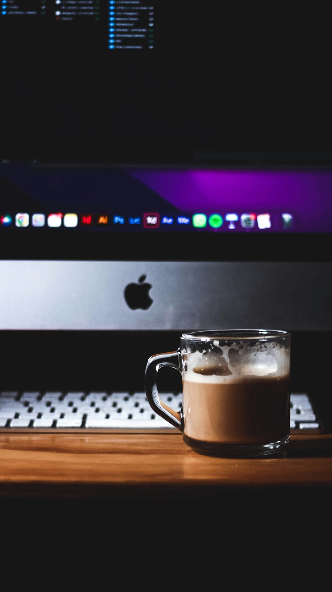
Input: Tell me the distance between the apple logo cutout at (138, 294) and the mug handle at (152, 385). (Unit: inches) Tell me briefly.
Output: Somewhere around 7.5 inches.
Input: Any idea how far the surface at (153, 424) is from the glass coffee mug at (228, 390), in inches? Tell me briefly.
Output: Roughly 3.6 inches.
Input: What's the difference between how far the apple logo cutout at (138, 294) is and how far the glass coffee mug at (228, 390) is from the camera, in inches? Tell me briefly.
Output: Around 8.3 inches, I think.
